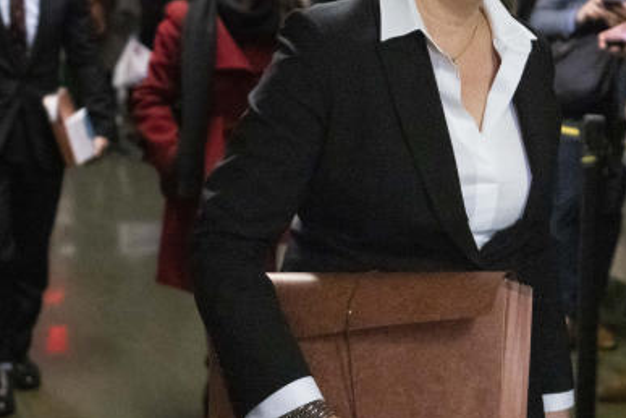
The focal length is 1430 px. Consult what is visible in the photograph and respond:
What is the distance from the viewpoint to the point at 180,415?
5.24 m

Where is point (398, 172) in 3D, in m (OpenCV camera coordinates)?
(0.12, -0.05, 2.04)

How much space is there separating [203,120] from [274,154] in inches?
108

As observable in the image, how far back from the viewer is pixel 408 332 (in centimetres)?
195

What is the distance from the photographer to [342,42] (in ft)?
6.70

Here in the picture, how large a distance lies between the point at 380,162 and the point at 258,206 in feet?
0.61

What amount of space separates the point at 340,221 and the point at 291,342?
9.3 inches

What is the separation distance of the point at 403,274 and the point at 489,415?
0.74ft

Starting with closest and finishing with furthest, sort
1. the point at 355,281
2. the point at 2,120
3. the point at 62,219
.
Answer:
the point at 355,281
the point at 2,120
the point at 62,219

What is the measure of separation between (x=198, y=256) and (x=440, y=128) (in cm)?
39

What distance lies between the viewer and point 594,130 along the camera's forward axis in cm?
456

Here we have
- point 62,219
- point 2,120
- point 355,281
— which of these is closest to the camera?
point 355,281

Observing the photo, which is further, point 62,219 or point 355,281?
point 62,219

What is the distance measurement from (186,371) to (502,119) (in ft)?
12.4

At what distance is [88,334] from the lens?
6.30 meters

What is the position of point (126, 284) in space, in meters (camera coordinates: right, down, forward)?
(-0.90, 0.37, 7.20)

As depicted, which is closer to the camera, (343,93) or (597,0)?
(343,93)

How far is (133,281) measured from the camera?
23.8 ft

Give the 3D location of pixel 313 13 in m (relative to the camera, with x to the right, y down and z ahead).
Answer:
(0.00, -0.28, 2.07)

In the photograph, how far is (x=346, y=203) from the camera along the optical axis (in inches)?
81.6

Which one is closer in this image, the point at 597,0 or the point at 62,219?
the point at 597,0

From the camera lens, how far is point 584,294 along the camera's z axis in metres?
4.66

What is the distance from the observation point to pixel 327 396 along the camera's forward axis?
1975 millimetres
